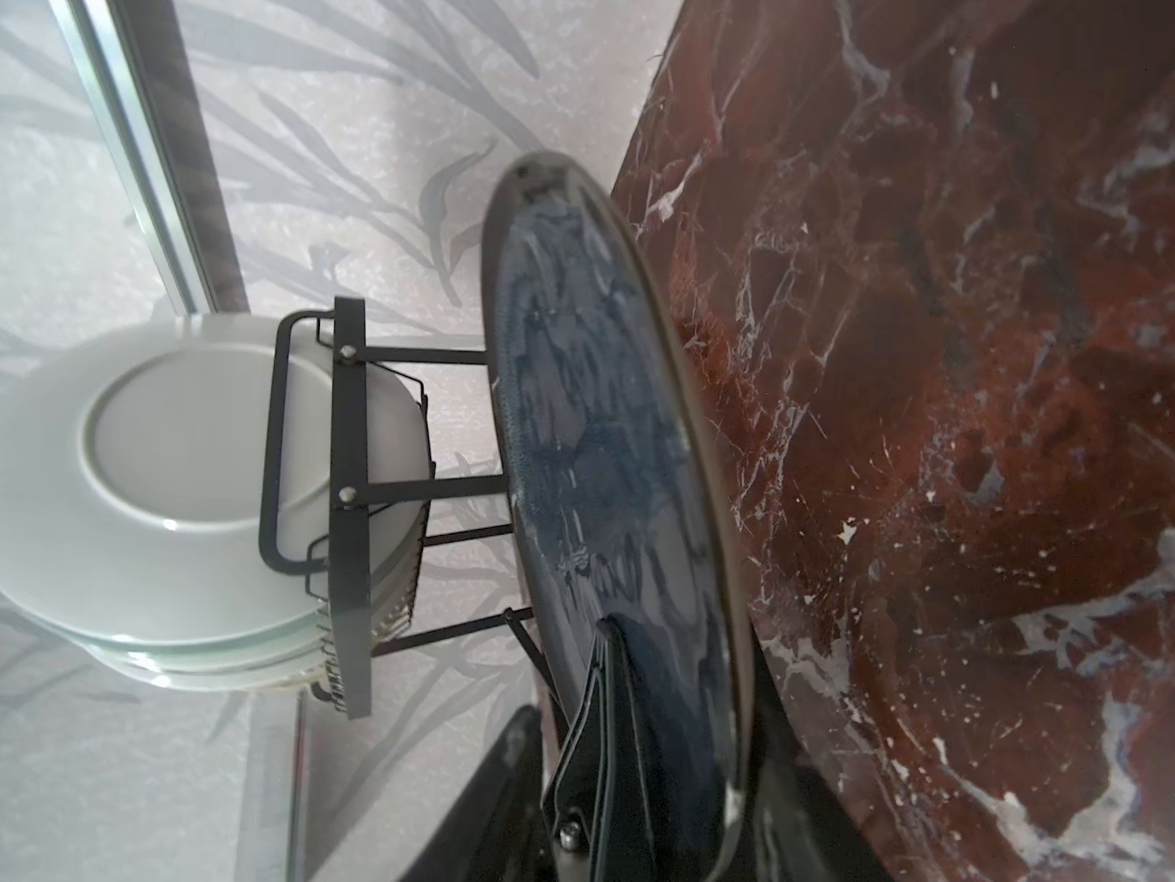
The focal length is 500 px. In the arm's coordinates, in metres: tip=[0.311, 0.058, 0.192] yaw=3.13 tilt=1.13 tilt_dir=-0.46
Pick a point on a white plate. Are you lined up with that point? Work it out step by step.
White plate: pixel (115, 454)
Spot straight below the gripper: (1097, 582)
Offset right in the picture ≈ -0.241 m
Offset up in the picture ≈ 0.035 m
Picture right, in the arm's axes = (cos(yaw), sin(yaw)) = (cos(3.13), sin(3.13)) = (-1.000, 0.012)
Picture up, in the arm's axes = (-sin(yaw), cos(yaw)) = (-0.012, -1.000)
Move = offset right * picture right + offset up * picture up = -0.241 * (-1.000, 0.012) + 0.035 * (-0.012, -1.000) = (0.241, -0.038) m
Goal = tip + move = (0.311, 0.058) + (0.241, -0.038) = (0.552, 0.020) m
Length of the move = sqrt(0.241^2 + (-0.038)^2) = 0.244 m
Lined up (within 0.02 m)? 0.244 >= 0.02, so no
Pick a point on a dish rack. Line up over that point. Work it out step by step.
Dish rack: pixel (351, 638)
Spot straight below the gripper: (1097, 582)
Offset right in the picture ≈ -0.221 m
Offset up in the picture ≈ -0.059 m
Picture right, in the arm's axes = (cos(yaw), sin(yaw)) = (cos(3.13), sin(3.13)) = (-1.000, 0.012)
Picture up, in the arm's axes = (-sin(yaw), cos(yaw)) = (-0.012, -1.000)
Move = offset right * picture right + offset up * picture up = -0.221 * (-1.000, 0.012) + (-0.059) * (-0.012, -1.000) = (0.222, 0.056) m
Goal = tip + move = (0.311, 0.058) + (0.222, 0.056) = (0.533, 0.114) m
Length of the move = sqrt(0.222^2 + 0.056^2) = 0.229 m
Lined up already (within 0.02 m)? 0.229 >= 0.02, so no
